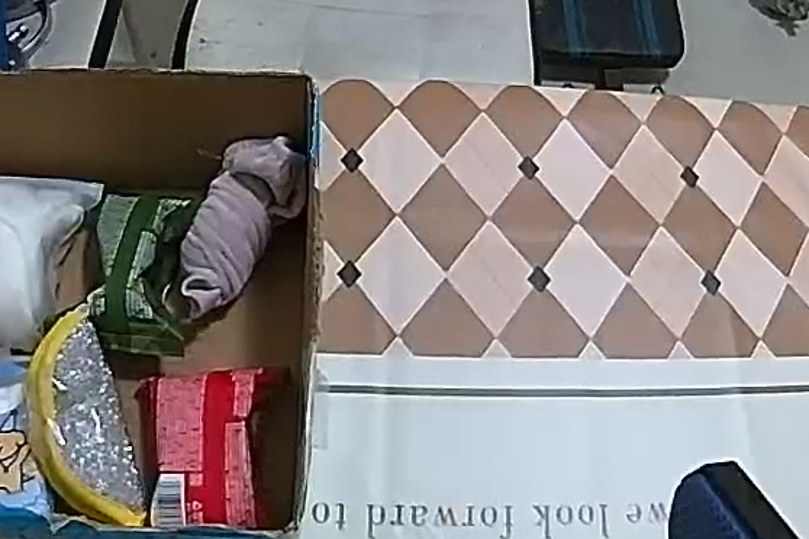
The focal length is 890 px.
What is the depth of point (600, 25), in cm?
146.5
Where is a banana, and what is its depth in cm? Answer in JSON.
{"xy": [51, 432], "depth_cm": 42.8}
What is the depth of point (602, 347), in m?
0.511
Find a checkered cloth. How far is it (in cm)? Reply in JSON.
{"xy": [592, 229], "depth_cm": 55.3}
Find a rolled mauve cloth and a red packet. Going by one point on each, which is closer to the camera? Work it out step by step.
Rolled mauve cloth: pixel (239, 222), depth ≈ 49.8 cm
Red packet: pixel (210, 439), depth ≈ 44.1 cm
Compare the depths: 44.1 < 49.8
Closer to the camera: red packet
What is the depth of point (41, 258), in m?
0.495
